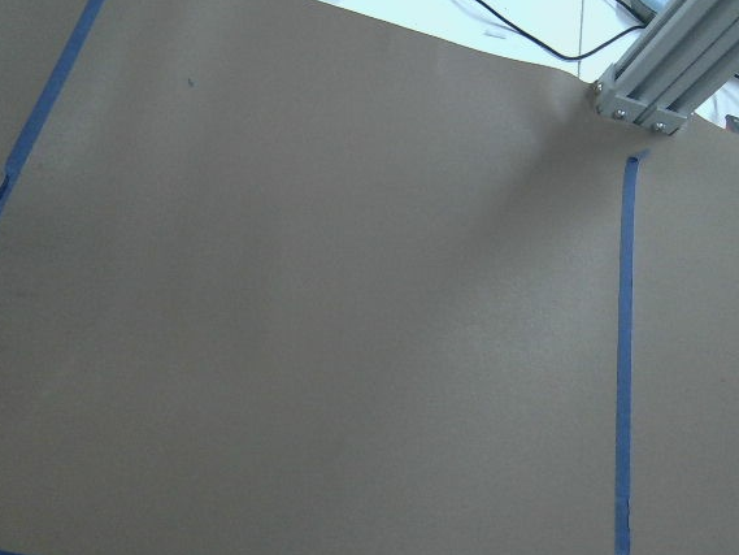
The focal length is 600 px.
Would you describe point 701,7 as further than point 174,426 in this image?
Yes

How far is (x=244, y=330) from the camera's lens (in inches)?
13.86

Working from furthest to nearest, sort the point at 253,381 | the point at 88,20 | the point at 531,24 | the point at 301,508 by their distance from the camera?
1. the point at 531,24
2. the point at 88,20
3. the point at 253,381
4. the point at 301,508

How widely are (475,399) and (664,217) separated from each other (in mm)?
210

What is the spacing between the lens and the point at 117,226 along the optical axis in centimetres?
35.9

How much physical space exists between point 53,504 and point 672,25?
0.46m

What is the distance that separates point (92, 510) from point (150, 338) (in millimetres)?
93

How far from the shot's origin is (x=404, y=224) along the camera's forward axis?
1.315 ft

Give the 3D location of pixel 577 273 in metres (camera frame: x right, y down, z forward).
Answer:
(0.142, -0.003, 0.414)

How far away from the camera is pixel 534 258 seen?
1.351ft

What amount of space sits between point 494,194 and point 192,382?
9.32 inches

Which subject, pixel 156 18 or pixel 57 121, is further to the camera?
pixel 156 18

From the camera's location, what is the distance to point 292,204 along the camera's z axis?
389 mm

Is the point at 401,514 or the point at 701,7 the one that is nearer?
the point at 401,514

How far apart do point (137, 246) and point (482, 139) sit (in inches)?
9.77

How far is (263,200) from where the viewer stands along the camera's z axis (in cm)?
38.6

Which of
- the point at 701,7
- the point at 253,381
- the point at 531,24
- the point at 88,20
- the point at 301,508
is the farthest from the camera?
the point at 531,24

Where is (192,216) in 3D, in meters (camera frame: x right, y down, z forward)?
(-0.109, -0.037, 0.372)

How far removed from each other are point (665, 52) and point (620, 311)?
17.5cm

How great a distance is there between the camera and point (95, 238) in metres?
0.35

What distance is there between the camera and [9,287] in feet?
1.09

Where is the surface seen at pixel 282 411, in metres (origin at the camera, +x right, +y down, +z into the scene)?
(-0.049, 0.076, 0.339)

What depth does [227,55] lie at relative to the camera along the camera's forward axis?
16.58 inches
